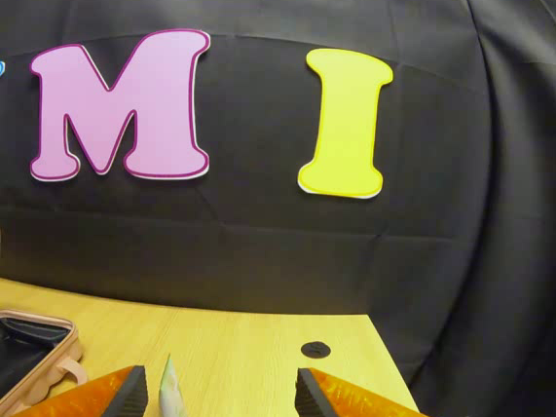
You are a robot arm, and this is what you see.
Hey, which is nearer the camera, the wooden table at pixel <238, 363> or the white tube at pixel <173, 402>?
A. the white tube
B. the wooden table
A.
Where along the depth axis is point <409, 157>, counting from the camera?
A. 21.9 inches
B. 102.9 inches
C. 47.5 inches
A.
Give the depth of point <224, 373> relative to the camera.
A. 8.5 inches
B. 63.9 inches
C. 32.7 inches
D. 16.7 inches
D.
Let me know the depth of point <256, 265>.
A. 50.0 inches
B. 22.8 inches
B.
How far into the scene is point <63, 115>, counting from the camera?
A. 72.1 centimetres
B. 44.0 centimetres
B.
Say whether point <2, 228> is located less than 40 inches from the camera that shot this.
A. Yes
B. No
A.
